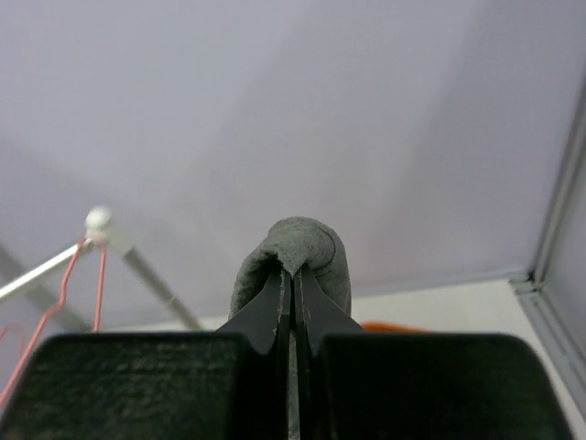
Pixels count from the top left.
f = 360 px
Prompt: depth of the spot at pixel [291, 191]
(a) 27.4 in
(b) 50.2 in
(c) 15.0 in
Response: a

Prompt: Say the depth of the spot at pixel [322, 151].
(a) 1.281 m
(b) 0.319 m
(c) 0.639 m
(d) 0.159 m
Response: c

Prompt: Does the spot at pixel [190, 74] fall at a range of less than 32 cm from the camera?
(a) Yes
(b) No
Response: b

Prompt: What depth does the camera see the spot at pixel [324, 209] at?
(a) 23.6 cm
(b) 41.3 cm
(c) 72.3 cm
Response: c

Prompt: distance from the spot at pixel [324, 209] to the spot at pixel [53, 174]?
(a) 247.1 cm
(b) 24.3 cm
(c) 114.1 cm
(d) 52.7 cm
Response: d

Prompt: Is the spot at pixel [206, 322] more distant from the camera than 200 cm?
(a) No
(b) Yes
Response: a

